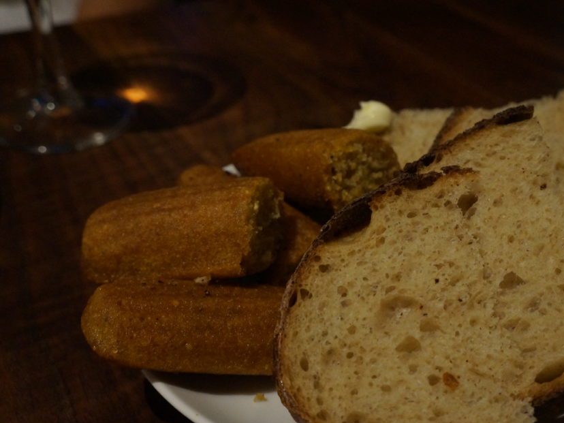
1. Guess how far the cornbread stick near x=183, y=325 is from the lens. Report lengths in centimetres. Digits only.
34.2
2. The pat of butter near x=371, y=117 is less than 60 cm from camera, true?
Yes
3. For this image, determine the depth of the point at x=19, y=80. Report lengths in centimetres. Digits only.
63.1
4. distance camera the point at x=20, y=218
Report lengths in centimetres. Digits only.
47.8
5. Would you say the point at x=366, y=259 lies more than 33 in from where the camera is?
No
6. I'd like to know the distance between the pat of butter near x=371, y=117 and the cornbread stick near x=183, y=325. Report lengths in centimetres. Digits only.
16.9
